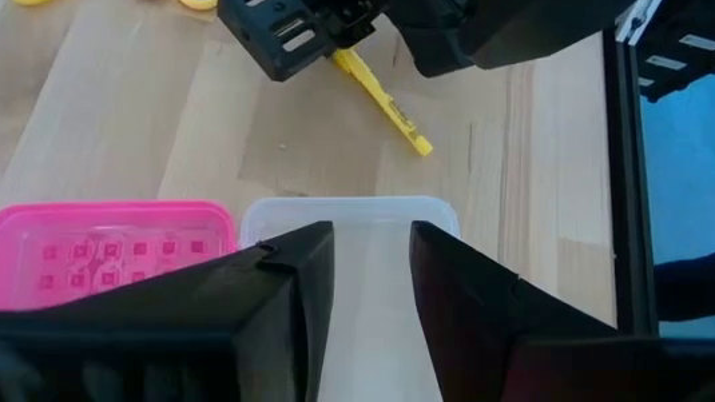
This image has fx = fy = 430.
Operator: How far forward must the end effector still travel before its fingertips draw level with the yellow pen near 385,106? Give it in inches.
Robot: 8.7
Operator: gripper axis vs the yellow pen near 385,106: inside 2 inches? Write 1 for yes and 0 for no.
Robot: 1
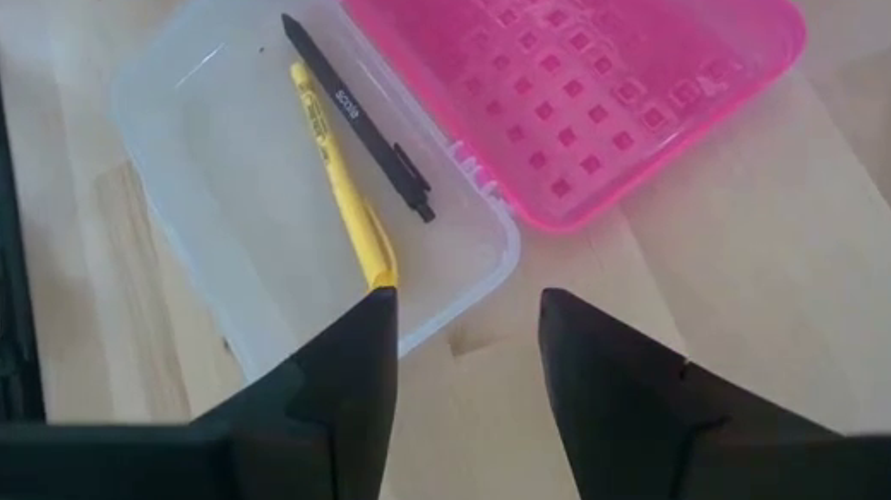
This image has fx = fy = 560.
Operator: How far forward must the end effector still travel before its fingertips draw level with the yellow pen near 345,177? Give it in inches.
Robot: 6.5
Operator: gripper axis vs the yellow pen near 345,177: inside 1 inch? Write 1 for yes and 0 for no.
Robot: 0
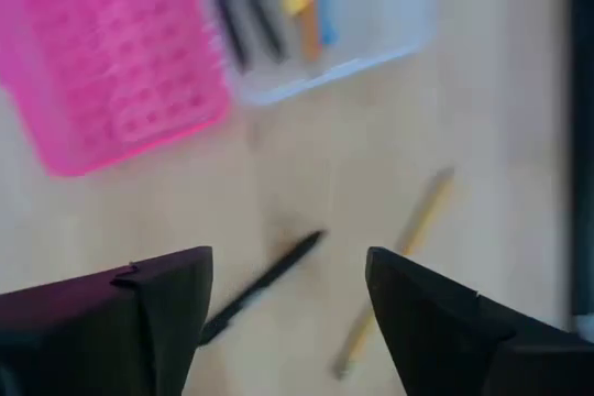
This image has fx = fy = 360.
Operator: How far forward must the end effector still travel before its fingertips draw level with the tan pencil near 426,217? Give it in inches.
Robot: 6.1
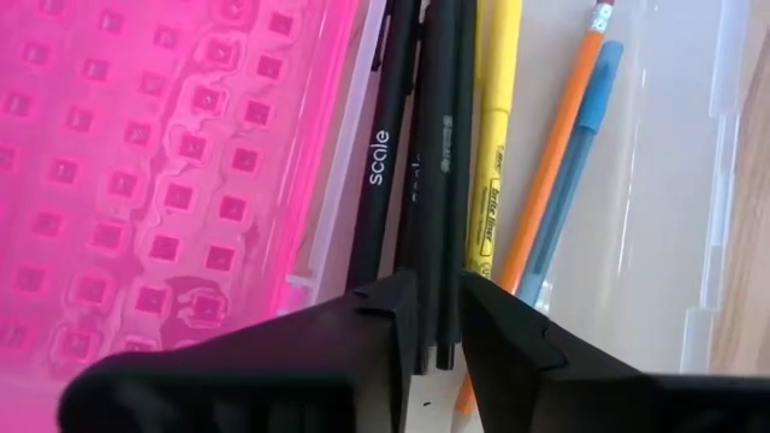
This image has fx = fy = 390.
Operator: How far forward must the end effector still travel before its fingertips draw level with the blue pencil near 576,170? Give it in inches.
Robot: 2.1
